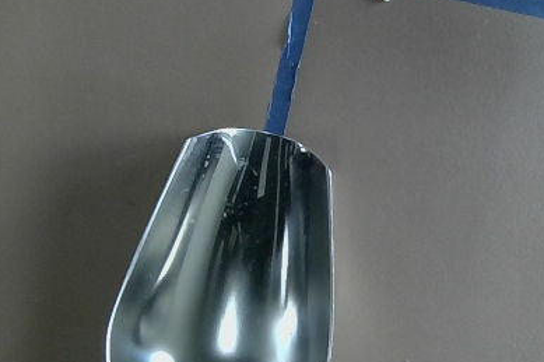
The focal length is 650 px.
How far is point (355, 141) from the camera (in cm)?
32.4
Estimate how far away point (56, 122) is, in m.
0.324
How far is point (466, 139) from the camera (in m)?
0.323
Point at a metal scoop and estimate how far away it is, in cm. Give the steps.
Pixel: (221, 324)
Edge pixels: (121, 291), (328, 360)
Apparent size = sqrt((328 - 121)^2 + (360 - 291)^2) = 218 px
Real size: about 9.8 cm
Distance = focal length * real size / apparent size = 650 * 9.8 / 218 = 29.2 cm
